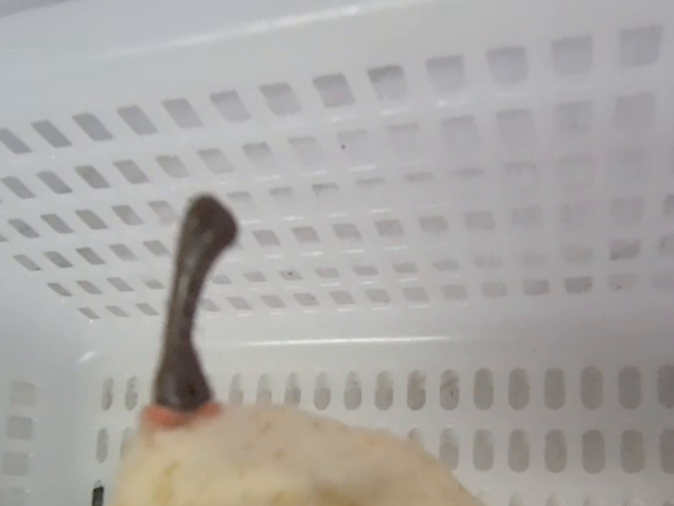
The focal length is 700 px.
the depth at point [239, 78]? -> Depth: 137 millimeters.
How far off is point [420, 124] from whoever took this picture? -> Depth: 140 millimeters.
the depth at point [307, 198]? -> The depth is 164 millimeters.
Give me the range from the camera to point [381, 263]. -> Approximately 182 millimeters.
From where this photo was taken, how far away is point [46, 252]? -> The camera is 200 millimeters from point [46, 252].
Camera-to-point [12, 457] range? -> Somewhere near 221 millimeters.
